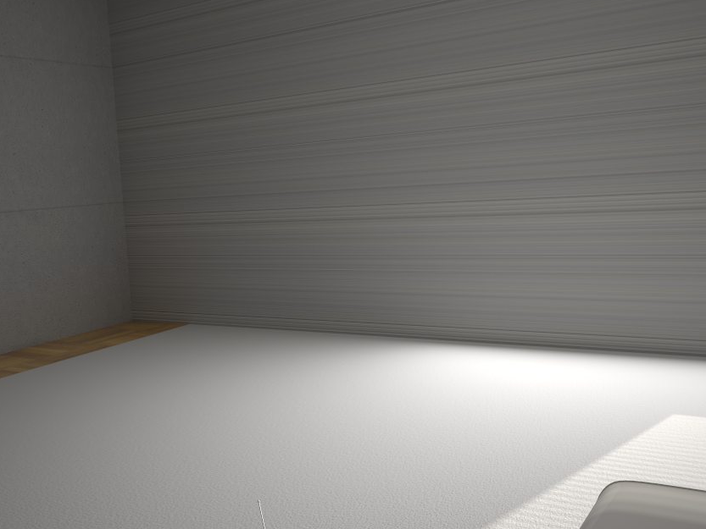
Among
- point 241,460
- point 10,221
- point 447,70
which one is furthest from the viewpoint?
point 10,221

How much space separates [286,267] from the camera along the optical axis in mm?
5918

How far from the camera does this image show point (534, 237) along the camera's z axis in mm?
4818

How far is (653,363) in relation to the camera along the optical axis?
4321 millimetres

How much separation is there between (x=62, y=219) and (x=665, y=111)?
4.73m

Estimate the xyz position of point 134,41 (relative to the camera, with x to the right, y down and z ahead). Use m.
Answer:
(-1.93, -1.97, 6.49)

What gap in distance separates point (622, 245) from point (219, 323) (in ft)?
11.1

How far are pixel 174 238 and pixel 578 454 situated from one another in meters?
4.35

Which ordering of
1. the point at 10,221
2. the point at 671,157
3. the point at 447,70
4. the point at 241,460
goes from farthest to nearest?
the point at 10,221, the point at 447,70, the point at 671,157, the point at 241,460

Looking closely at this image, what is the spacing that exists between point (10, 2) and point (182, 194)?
2.02 m

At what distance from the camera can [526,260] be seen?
16.0 feet

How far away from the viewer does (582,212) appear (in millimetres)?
4629

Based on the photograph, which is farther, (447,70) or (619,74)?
(447,70)

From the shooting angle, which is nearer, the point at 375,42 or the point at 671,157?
the point at 671,157

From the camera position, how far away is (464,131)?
4.97 meters

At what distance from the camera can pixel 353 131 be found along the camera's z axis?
543 cm

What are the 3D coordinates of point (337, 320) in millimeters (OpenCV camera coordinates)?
(-115, 419, 5726)

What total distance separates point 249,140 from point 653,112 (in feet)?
10.0

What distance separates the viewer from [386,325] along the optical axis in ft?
18.0

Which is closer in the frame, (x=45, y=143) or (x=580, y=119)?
(x=580, y=119)

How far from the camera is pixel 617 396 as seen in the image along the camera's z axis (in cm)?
378

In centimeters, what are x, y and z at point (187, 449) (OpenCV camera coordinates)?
(-75, 83, 347)

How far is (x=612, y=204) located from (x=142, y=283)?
4192 mm
